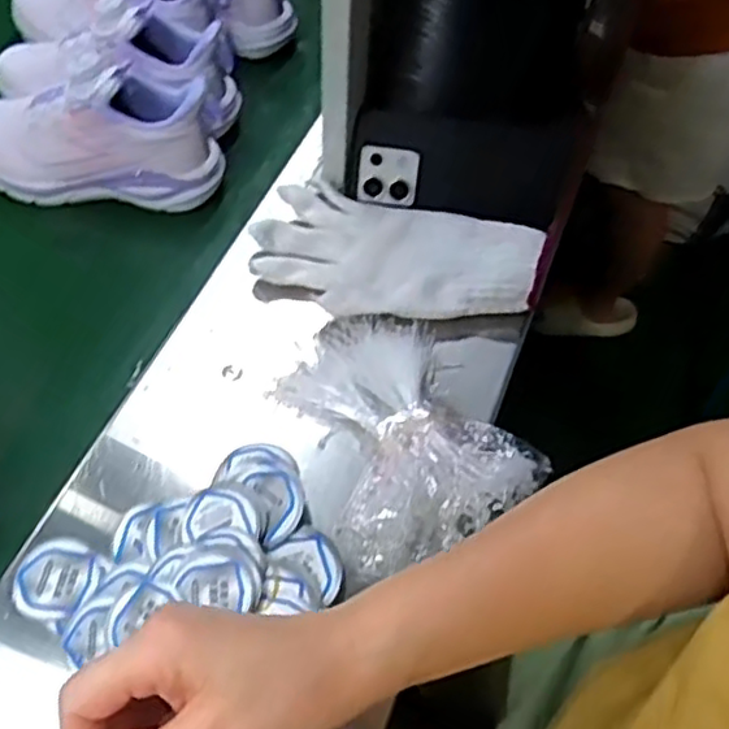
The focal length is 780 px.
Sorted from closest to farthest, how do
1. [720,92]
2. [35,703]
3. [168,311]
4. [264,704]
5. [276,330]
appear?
[264,704] → [35,703] → [276,330] → [168,311] → [720,92]

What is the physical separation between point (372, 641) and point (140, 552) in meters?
0.204

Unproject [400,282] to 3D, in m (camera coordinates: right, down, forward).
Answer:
(0.027, -0.061, 0.582)

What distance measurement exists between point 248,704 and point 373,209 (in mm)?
416

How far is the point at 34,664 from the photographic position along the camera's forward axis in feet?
1.417

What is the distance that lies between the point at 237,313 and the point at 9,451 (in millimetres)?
184

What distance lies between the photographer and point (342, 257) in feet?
1.953

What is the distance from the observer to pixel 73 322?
618 mm

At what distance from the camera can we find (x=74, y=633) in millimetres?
440

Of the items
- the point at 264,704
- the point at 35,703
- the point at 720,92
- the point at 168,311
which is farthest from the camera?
the point at 720,92

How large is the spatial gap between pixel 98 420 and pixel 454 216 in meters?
0.306

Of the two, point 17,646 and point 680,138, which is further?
point 680,138

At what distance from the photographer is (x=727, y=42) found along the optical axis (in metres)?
0.934

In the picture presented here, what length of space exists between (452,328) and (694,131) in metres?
0.643

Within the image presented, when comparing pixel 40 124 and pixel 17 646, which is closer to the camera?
pixel 17 646

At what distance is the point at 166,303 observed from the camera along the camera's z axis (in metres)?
0.634

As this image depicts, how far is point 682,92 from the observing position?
3.227ft

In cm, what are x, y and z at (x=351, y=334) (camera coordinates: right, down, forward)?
(-0.9, -2.1, 55.1)

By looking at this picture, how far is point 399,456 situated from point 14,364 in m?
0.306

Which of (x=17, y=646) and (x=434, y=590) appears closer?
(x=434, y=590)

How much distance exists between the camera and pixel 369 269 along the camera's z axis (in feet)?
1.940

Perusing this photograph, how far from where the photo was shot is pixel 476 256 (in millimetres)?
580

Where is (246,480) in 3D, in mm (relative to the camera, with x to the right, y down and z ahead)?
(-72, 70, 478)
